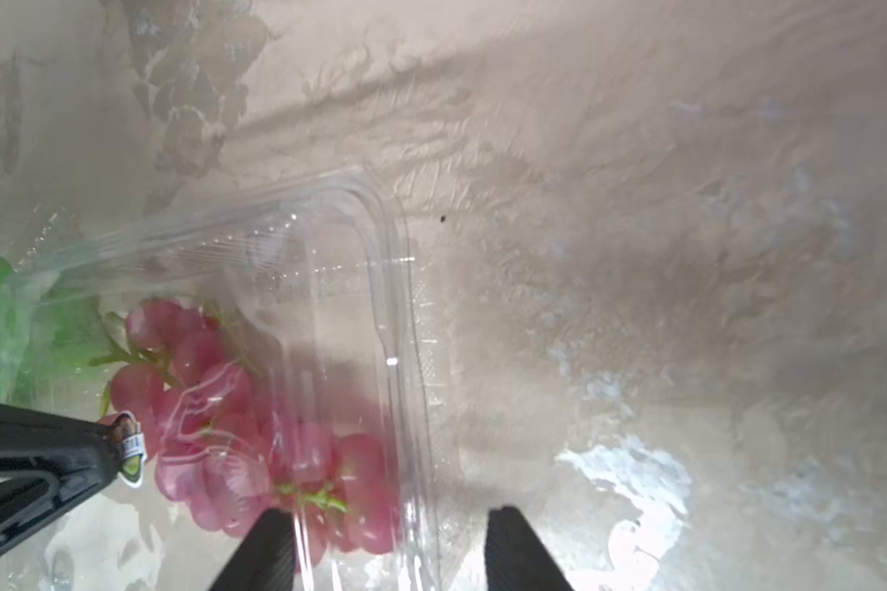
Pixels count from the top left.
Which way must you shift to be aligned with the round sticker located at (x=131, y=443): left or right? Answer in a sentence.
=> To reach the round sticker located at (x=131, y=443), the hand has to go left.
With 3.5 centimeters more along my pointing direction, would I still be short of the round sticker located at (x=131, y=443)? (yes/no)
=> Yes.
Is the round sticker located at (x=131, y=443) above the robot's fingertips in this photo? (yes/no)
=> Yes.
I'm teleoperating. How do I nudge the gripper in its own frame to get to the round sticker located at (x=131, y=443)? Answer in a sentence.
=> In the gripper's frame, the offset from the fingertips to the round sticker located at (x=131, y=443) is 8.8 centimeters left, 3.4 centimeters down and 5.7 centimeters forward.
